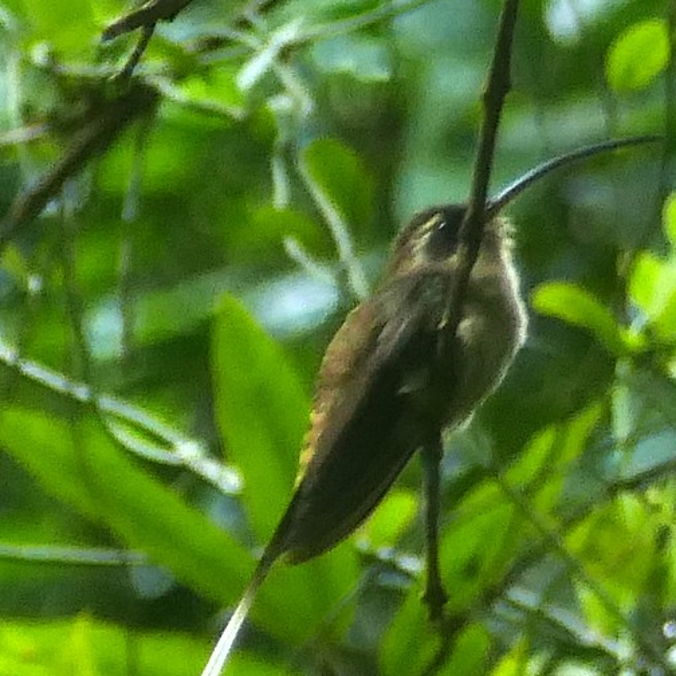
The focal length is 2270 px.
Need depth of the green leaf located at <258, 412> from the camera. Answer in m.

I'd estimate 0.501 m.

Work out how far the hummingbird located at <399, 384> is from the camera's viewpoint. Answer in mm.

I'd estimate 439 mm.

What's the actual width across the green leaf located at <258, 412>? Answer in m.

About 0.020 m across.

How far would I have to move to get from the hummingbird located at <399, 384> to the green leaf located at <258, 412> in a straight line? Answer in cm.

Approximately 7.0 cm.

